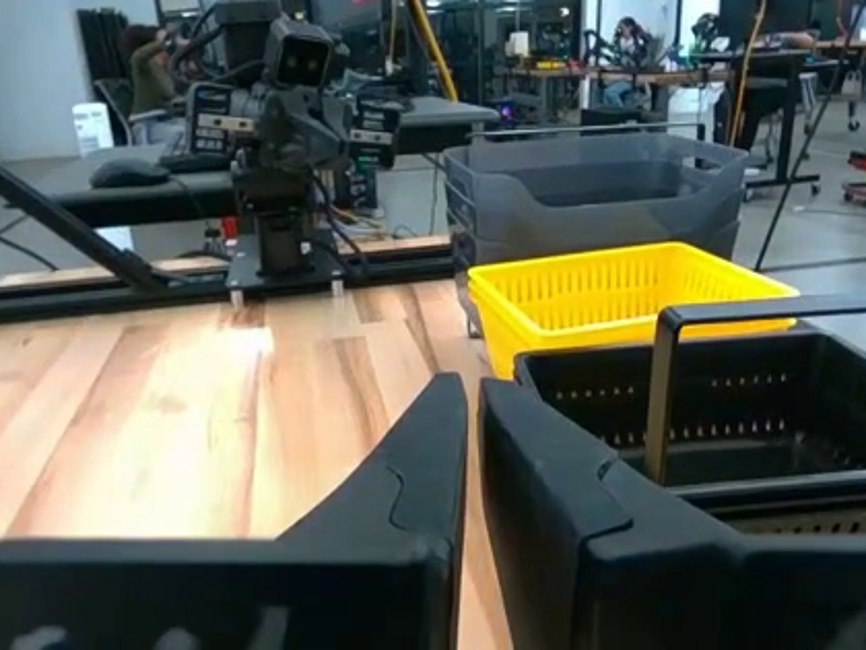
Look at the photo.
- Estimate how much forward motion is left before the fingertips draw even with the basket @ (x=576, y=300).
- The basket @ (x=576, y=300) is 306 mm ahead.
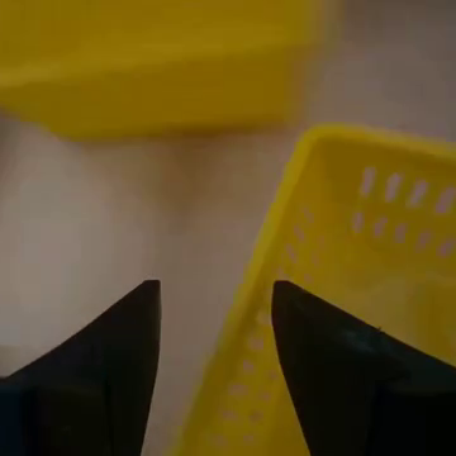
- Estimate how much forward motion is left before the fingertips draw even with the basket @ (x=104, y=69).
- The basket @ (x=104, y=69) is 73 mm ahead.
